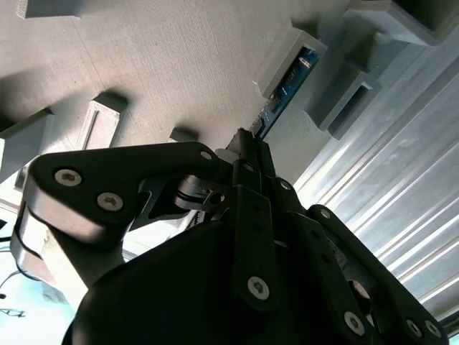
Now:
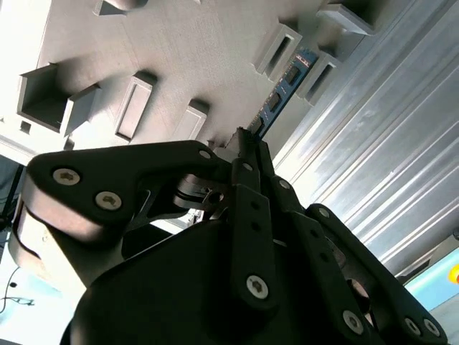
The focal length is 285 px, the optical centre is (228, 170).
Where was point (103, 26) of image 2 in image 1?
[49, 31]
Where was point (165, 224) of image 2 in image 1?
hidden
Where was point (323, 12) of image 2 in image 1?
[354, 12]
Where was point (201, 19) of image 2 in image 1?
[184, 21]
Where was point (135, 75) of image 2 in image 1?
[96, 98]
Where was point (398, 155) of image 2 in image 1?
[438, 192]
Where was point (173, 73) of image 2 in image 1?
[148, 95]
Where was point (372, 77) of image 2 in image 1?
[413, 97]
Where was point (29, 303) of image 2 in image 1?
[20, 315]
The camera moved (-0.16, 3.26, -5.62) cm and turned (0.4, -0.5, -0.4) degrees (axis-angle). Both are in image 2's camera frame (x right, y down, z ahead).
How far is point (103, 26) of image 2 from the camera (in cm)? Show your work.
Same point in image 1: (49, 31)
Lens distortion: small
Corrected for the turn = (49, 31) rotated by (-0.4, 0.5, 0.4) degrees = (54, 33)
Parallax in x = 54 - 103 = -49 px
Pixels from centre = 54 - 228 = -174 px
Depth = (focal length * move right - pixels from centre * move ahead) / parallax = (285 * (-0.16) - (-174) * (-5.62)) / (-49) = (-45.6 - 977.88) / (-49) = -1023.48 / (-49) = 20.9 cm
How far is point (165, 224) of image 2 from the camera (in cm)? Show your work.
Same point in image 1: hidden, so can't triangulate
Depth by eye ≈ 31.2 cm
